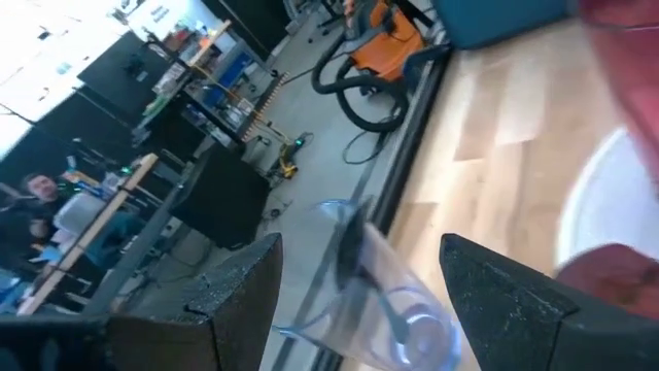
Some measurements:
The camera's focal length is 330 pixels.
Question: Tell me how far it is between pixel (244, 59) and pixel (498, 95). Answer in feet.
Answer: 15.1

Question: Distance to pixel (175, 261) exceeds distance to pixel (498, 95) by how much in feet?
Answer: 7.4

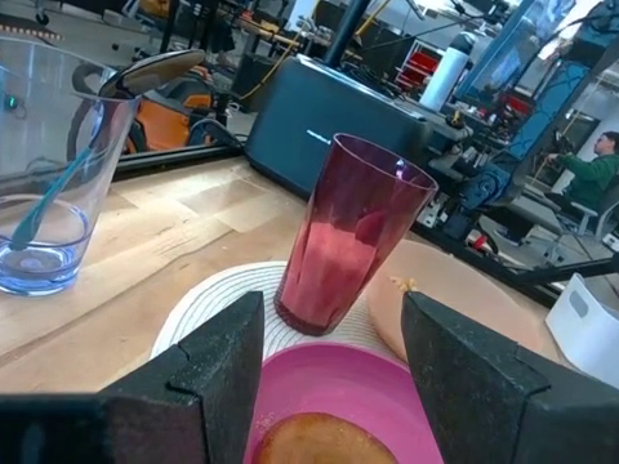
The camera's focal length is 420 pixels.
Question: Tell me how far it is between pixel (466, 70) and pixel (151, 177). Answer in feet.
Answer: 4.4

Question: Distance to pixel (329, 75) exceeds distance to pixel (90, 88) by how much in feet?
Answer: 1.0

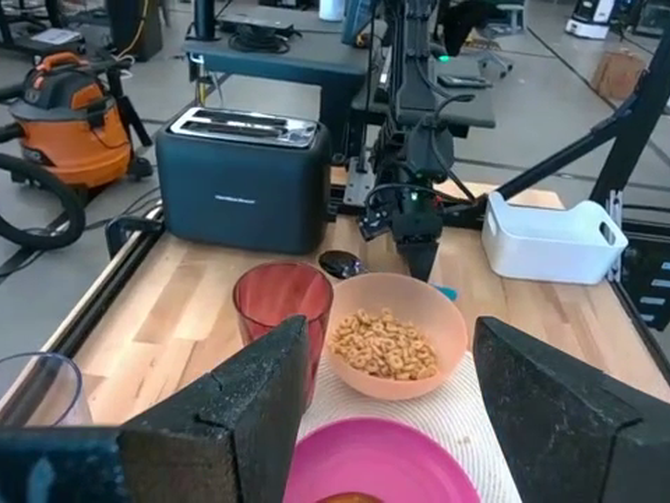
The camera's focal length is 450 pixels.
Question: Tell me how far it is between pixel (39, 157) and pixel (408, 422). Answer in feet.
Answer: 7.4

